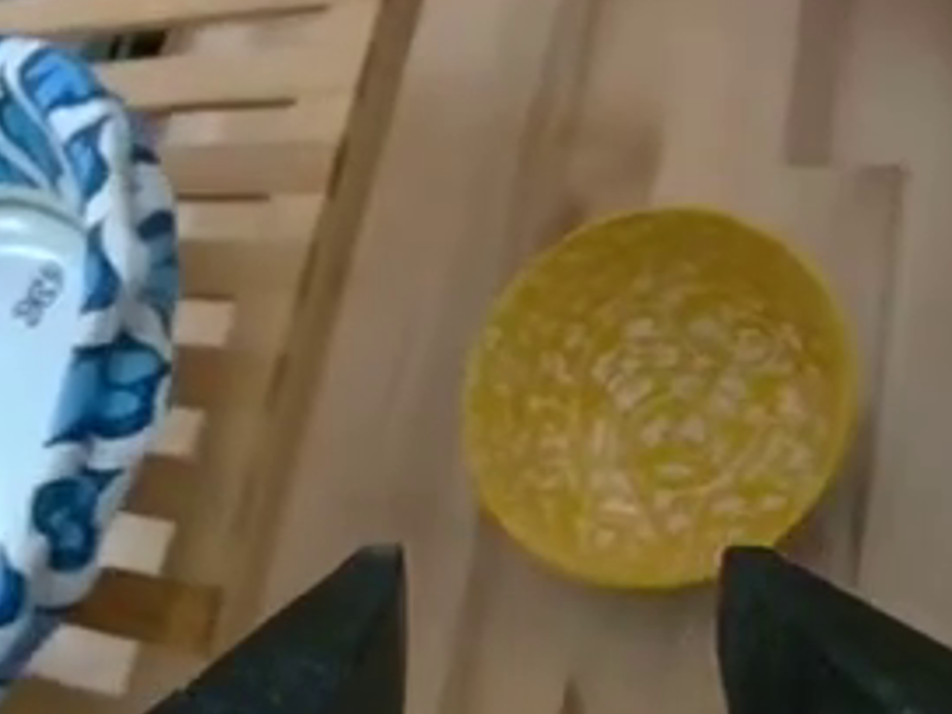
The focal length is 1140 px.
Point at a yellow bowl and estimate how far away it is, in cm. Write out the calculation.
Location: (656, 404)
Edges: (659, 211), (659, 586)
Size in pixels = 586 - 211 = 375 px
Actual size ≈ 11.8 cm
Depth = focal length × actual size / size in pixels = 1140 × 11.8 / 375 = 35.9 cm
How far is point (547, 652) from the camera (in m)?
0.381
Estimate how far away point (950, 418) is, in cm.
35.1
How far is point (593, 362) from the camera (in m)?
0.395
